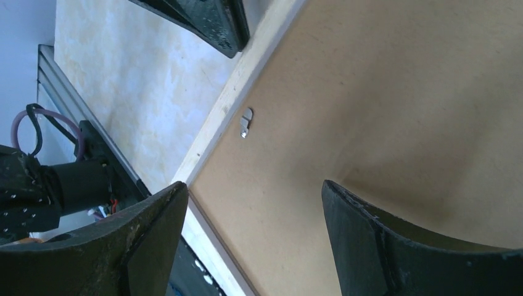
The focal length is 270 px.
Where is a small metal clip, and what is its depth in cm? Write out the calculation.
Position in the image: (245, 118)
Edge pixels: (241, 136), (249, 108)
Span in the image = √((249 − 241)² + (136 − 108)²) = 29 px
Actual span ≈ 2.2 cm
Depth = focal length × actual span / span in the image = 270 × 2.2 / 29 = 20.5 cm
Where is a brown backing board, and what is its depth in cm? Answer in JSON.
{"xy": [383, 100], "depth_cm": 13.8}
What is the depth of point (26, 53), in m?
0.467
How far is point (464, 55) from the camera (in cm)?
11.5
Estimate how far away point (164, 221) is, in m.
0.111
